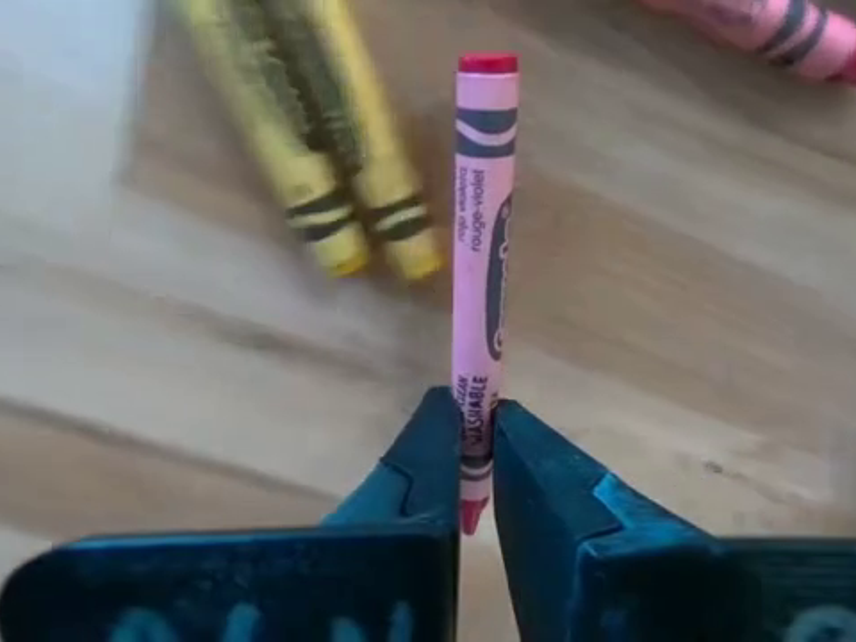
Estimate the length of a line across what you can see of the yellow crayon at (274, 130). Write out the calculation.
Real span ≈ 1.1 cm
Opposite edges: (251, 143), (308, 114)
Span in the image = √((308 − 251)² + (143 − 114)²) = 64 px
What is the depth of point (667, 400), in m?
0.125
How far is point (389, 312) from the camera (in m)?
0.113
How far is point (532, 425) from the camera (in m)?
0.092
